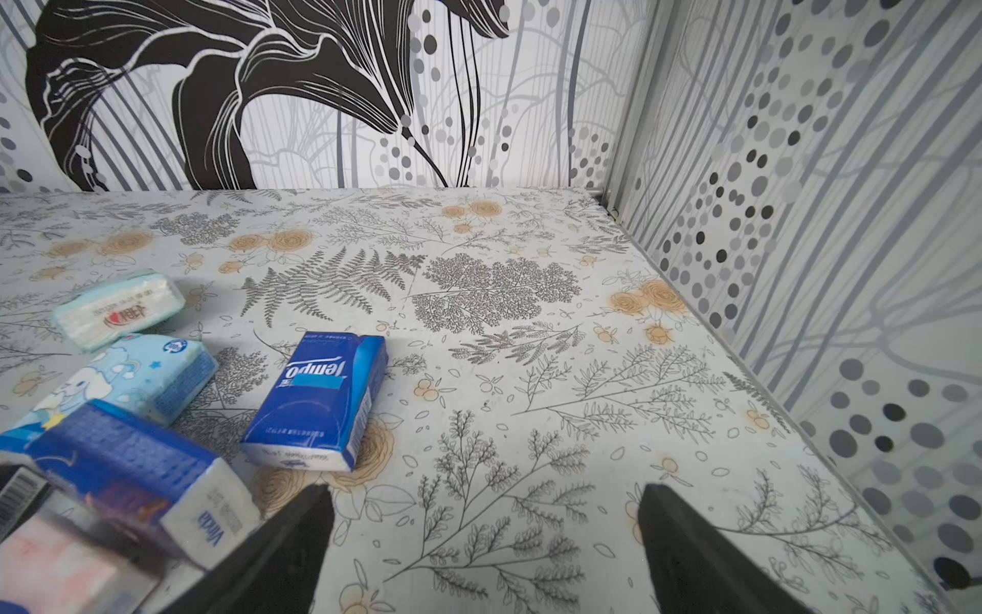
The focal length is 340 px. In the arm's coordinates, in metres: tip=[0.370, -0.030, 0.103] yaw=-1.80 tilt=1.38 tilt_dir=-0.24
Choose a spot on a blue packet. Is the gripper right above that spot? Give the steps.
Blue packet: pixel (305, 431)
Going straight down, the gripper lands at: (476, 606)
Gap right in the image ≈ -0.088 m
Gap up in the image ≈ 0.055 m
Image right, in the arm's axes = (cos(yaw), sin(yaw)) = (cos(-1.80), sin(-1.80)) = (-0.227, -0.974)
Image up, in the arm's axes = (-sin(yaw), cos(yaw)) = (0.974, -0.227)
Move = gap right × image right + gap up × image up = -0.088 × (-0.227, -0.974) + 0.055 × (0.974, -0.227) = (0.074, 0.073) m
Target = tip + move = (0.370, -0.030) + (0.074, 0.073) = (0.444, 0.043) m
Distance to move = √(0.074² + 0.073²) = 0.104 m
Lined up (within 0.02 m)? 0.104 ≥ 0.02, so no
